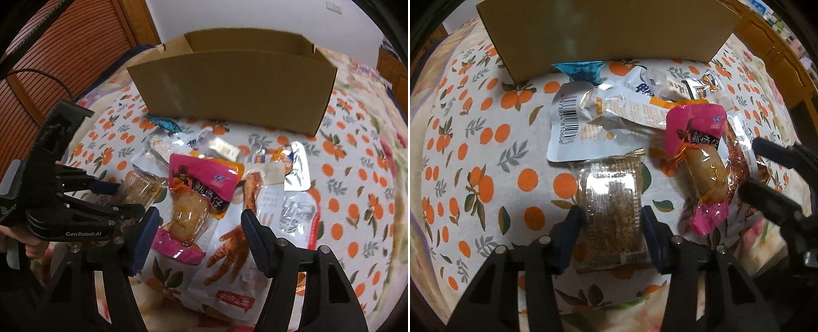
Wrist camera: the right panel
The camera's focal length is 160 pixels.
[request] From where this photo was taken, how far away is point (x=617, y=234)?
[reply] 104 mm.
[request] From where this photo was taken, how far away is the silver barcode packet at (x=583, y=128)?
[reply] 121 mm.
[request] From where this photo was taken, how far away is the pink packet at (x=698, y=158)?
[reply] 117 mm.
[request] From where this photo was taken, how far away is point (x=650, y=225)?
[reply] 93 mm.
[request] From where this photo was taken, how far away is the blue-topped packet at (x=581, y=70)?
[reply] 101 mm.
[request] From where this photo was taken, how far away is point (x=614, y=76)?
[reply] 160 mm.
